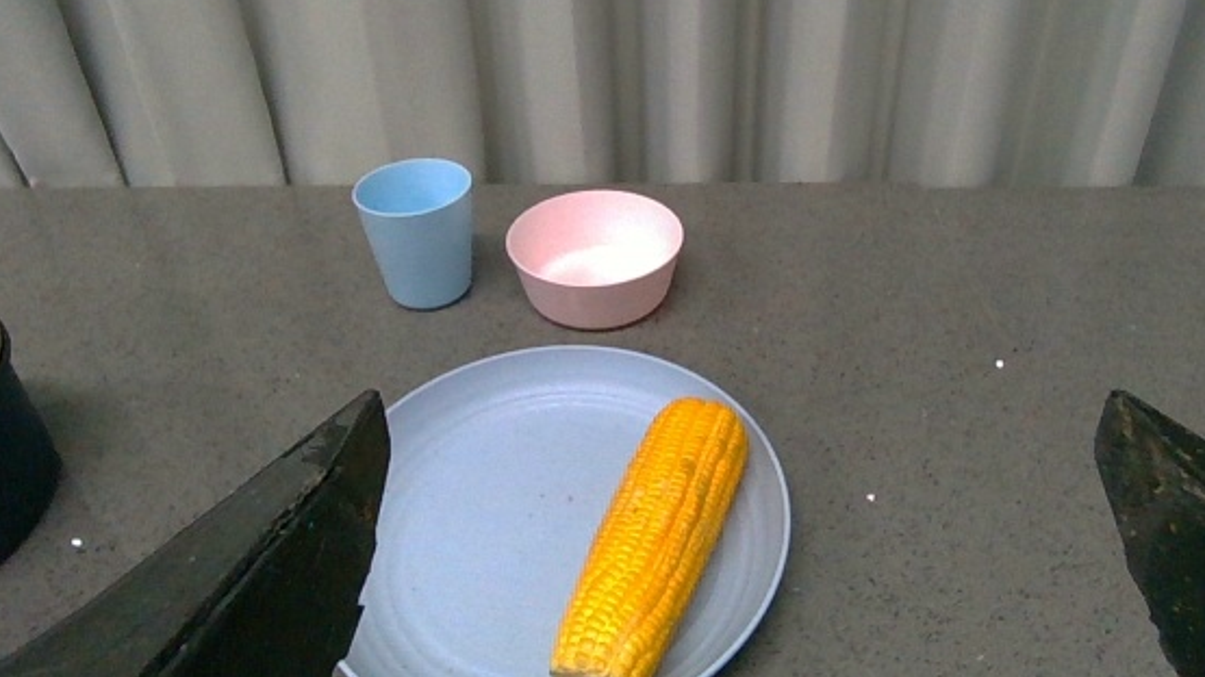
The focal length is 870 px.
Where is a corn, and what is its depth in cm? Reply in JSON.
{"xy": [654, 547], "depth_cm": 36.2}
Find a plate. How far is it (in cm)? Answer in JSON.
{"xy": [478, 513], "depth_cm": 42.9}
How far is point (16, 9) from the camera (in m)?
0.651
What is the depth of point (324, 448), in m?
0.086
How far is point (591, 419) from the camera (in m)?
0.481
